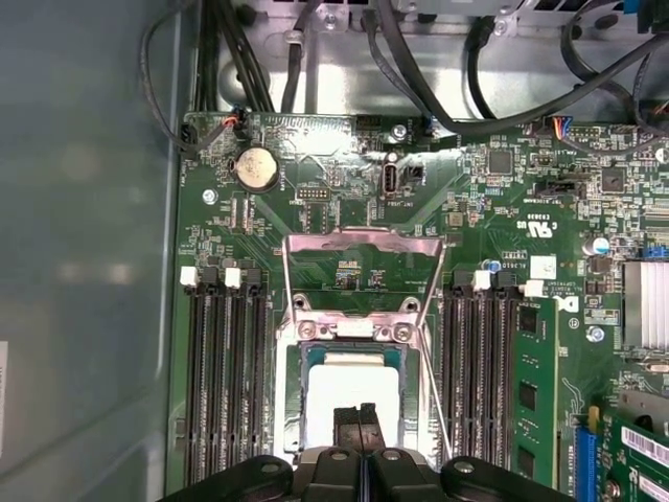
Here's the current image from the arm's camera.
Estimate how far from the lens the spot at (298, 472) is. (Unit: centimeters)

Approx. 10.4 centimeters.

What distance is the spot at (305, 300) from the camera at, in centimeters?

Approx. 20.5 centimeters.

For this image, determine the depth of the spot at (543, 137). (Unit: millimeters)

Approx. 211 millimeters.

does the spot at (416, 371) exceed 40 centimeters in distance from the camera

Nope.

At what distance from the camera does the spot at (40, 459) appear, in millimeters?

Approx. 117 millimeters.

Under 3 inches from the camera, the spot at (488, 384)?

Nope.

